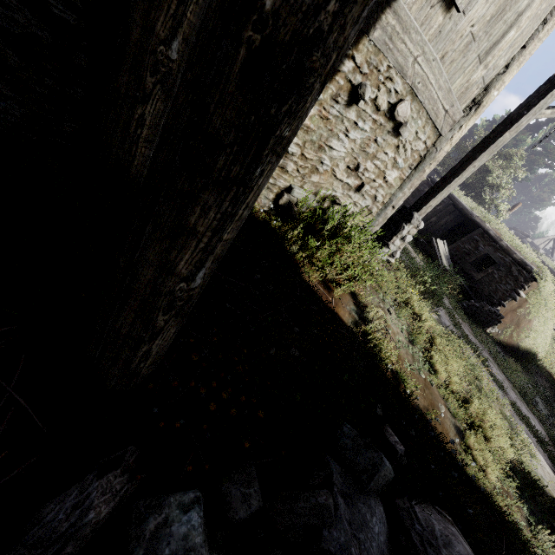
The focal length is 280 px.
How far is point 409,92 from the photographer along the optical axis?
13.0 ft

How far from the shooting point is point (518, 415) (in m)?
6.41

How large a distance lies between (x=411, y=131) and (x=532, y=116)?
10.2 feet

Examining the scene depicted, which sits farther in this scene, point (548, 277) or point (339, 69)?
point (548, 277)

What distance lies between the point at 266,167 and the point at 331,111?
10.6ft

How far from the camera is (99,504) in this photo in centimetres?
133

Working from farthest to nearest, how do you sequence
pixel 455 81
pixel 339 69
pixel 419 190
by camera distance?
pixel 419 190 → pixel 455 81 → pixel 339 69

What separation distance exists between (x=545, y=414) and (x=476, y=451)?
9.09 m

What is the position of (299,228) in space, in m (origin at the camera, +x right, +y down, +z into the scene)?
(0.35, -0.77, 4.37)

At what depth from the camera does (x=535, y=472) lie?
16.3 ft

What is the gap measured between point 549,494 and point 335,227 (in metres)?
5.90

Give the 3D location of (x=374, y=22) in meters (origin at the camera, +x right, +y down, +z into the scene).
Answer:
(1.04, -2.75, 2.99)

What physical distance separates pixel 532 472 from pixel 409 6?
7361 millimetres

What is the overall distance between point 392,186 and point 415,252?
21.9 ft

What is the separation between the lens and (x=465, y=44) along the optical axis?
12.3 ft

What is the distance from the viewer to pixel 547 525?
149 inches

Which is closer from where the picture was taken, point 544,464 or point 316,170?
point 316,170

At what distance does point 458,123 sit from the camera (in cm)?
481

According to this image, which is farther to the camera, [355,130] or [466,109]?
[466,109]

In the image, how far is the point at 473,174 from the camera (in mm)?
21312

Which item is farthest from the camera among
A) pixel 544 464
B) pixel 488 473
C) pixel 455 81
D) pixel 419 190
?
pixel 419 190

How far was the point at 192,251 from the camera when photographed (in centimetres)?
116

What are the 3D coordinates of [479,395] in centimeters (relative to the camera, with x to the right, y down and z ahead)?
(409, 239, 561)
